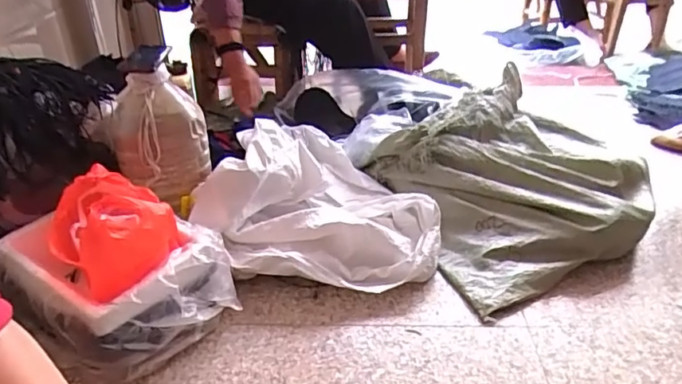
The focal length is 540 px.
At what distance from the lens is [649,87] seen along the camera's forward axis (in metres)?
1.992

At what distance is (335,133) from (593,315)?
800 millimetres

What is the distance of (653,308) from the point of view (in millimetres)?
1112

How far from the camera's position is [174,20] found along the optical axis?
4.857ft

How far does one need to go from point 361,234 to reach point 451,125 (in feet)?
1.410

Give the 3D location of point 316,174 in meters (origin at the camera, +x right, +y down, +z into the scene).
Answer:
(-0.056, -0.039, 1.234)

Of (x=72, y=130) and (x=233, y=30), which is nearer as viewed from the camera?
(x=72, y=130)

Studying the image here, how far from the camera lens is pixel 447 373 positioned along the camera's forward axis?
978 millimetres

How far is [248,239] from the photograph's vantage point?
1141 mm

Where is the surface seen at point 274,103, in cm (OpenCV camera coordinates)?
(-21.0, -28.0, 170.3)

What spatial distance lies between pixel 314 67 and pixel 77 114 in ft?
2.939

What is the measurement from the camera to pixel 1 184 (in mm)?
993

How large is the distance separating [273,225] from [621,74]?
1730 mm

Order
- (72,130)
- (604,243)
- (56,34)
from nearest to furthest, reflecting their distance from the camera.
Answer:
(72,130)
(604,243)
(56,34)

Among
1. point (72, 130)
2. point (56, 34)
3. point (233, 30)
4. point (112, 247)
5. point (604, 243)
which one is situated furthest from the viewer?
point (56, 34)

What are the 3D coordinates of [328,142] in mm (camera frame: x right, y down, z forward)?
(-34, -136, 1477)

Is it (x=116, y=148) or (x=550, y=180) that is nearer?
(x=116, y=148)

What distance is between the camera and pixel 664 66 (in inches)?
81.61

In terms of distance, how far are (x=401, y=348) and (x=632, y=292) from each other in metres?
0.533

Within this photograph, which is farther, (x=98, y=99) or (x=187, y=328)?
(x=98, y=99)

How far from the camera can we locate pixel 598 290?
117.5 centimetres

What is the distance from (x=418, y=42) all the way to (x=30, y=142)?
1.275 m

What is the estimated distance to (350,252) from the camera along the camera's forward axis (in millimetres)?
1152
